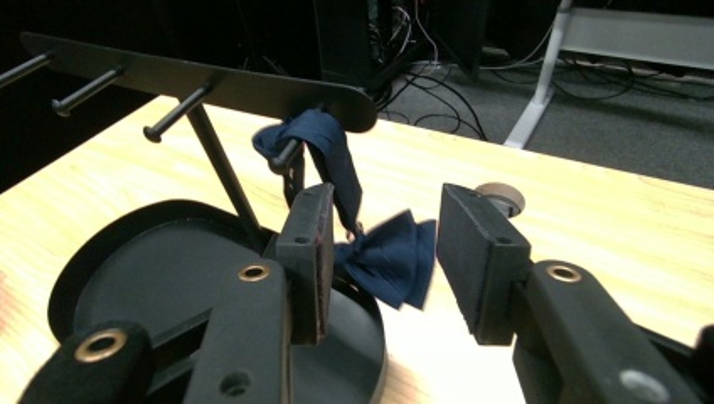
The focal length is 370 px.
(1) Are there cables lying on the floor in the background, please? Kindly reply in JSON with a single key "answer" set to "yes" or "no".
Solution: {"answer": "yes"}
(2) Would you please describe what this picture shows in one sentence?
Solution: A black two-fingered gripper is positioned near a dark blue bow tie hanging from a black pegged stand on a light wooden table.
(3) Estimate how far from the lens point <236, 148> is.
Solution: 467 millimeters
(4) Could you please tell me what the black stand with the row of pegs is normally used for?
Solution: It is normally used for hanging and organising small items such as jewellery or accessories.
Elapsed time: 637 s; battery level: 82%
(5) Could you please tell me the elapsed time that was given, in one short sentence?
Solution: The elapsed time is 637 s.
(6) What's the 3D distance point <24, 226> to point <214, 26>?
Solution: 1160 millimeters
